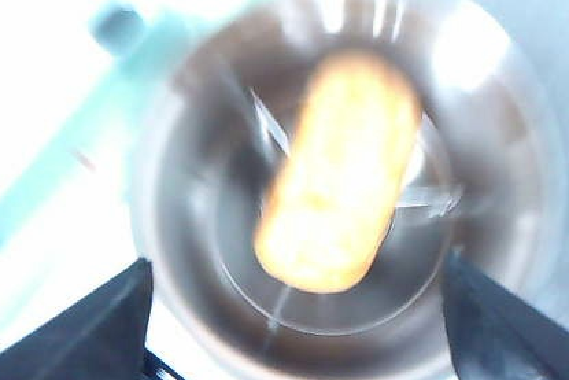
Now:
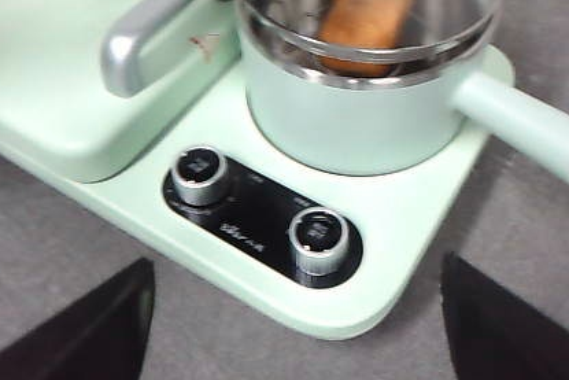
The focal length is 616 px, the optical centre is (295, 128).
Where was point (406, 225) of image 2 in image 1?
out of view
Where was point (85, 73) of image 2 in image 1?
out of view
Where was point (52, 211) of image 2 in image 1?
out of view
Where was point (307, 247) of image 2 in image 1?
out of view
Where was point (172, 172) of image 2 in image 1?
out of view
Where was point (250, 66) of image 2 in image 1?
hidden
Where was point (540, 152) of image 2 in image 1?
out of view
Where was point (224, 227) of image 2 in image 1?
out of view
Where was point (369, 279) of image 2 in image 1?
out of view
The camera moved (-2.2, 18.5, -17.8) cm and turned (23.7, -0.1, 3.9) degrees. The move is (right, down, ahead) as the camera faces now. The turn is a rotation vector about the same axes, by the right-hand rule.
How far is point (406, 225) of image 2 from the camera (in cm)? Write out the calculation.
In image 1: out of view, so can't triangulate
Depth by eye ≈ 36.3 cm
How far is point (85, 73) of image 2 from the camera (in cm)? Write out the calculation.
In image 1: out of view, so can't triangulate
Depth by eye ≈ 40.2 cm
